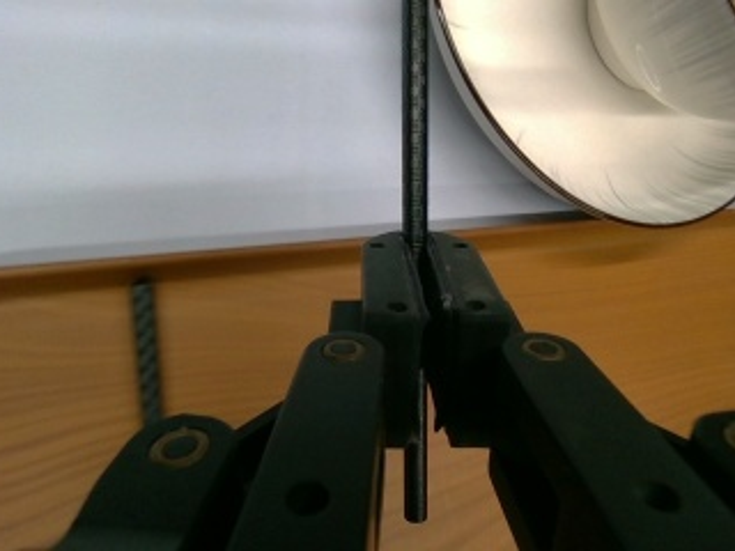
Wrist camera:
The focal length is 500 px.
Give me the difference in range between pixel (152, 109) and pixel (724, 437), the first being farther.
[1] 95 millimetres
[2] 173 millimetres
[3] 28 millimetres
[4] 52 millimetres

1

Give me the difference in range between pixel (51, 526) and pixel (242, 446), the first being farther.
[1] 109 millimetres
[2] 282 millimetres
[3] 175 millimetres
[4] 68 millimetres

4

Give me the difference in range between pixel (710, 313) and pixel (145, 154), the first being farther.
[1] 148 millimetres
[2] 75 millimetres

2

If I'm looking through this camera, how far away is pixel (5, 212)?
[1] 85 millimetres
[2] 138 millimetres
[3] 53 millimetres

2

